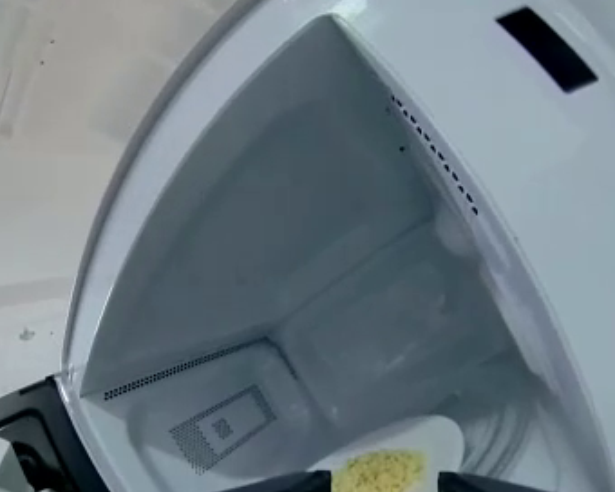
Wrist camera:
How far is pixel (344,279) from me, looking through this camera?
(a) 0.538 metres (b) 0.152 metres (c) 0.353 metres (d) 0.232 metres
c
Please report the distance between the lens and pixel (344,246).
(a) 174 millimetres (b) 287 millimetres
b
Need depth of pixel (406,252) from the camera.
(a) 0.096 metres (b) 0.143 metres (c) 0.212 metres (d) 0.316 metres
d
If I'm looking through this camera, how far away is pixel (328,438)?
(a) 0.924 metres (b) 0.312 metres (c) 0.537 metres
b
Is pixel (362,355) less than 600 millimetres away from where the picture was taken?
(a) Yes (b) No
a
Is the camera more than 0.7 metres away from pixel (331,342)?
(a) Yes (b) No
b
